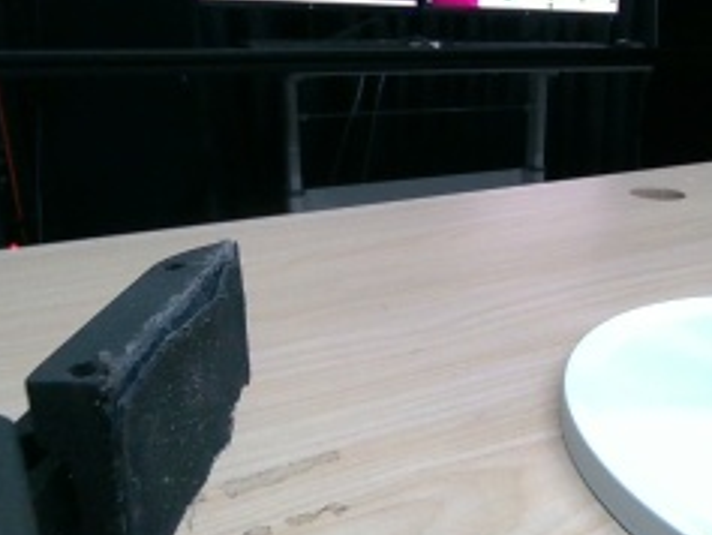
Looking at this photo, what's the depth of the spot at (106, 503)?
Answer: 7.0 centimeters
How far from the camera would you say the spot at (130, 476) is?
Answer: 7.1 centimeters
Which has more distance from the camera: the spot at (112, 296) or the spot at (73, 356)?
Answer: the spot at (112, 296)
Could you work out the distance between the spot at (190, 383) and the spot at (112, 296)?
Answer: 32.4 centimeters
